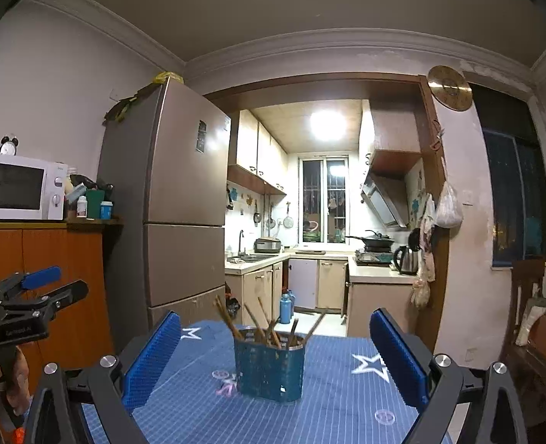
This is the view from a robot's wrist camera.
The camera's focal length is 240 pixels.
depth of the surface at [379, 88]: 1.34m
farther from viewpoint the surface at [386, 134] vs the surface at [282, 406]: the surface at [386, 134]
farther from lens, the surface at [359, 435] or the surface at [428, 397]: the surface at [359, 435]
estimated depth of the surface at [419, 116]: 1.31m
